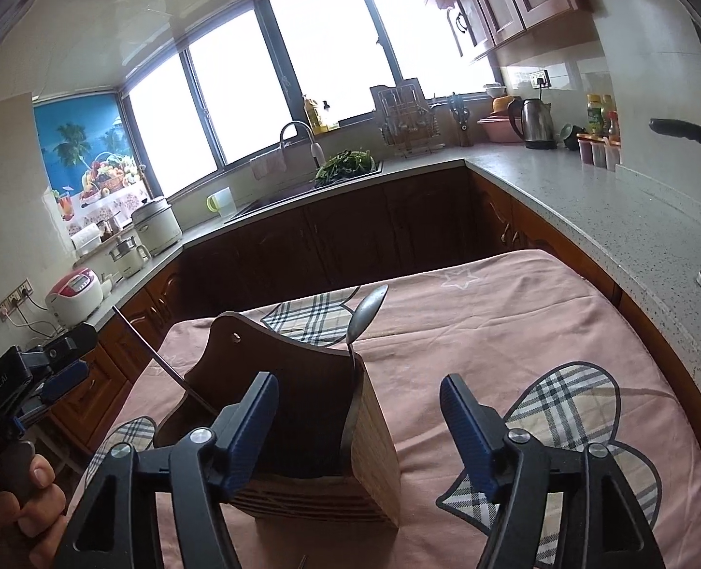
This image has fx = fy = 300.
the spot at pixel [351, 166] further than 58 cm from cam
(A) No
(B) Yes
B
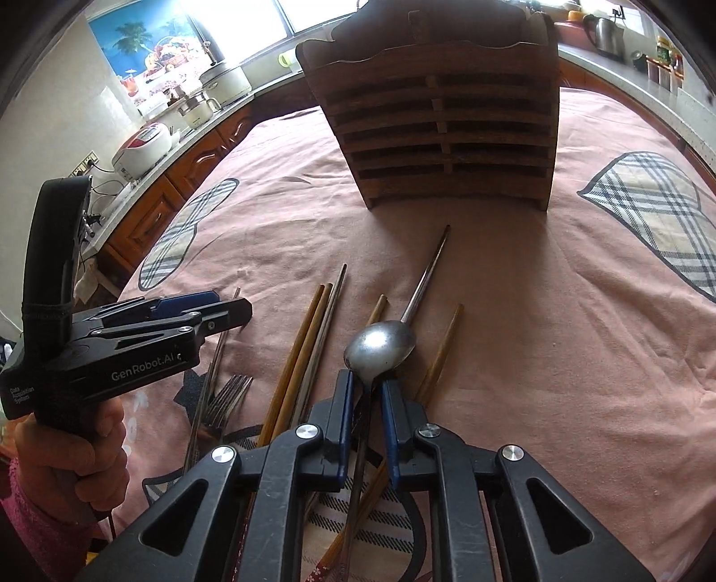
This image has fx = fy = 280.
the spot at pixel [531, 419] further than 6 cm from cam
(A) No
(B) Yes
B
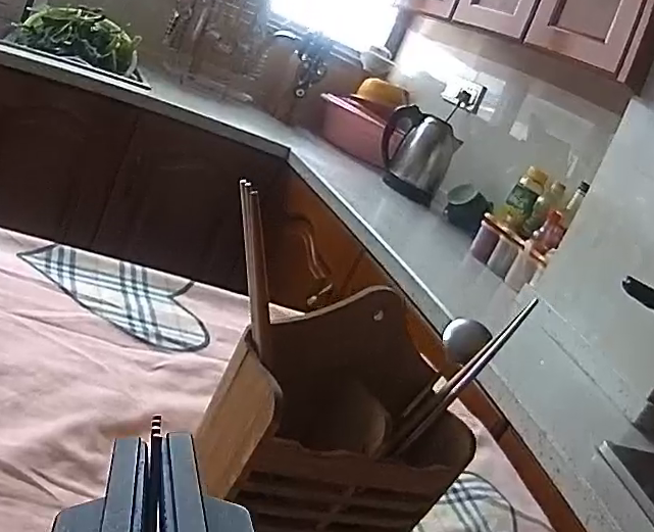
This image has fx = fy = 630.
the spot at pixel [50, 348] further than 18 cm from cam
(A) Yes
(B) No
A
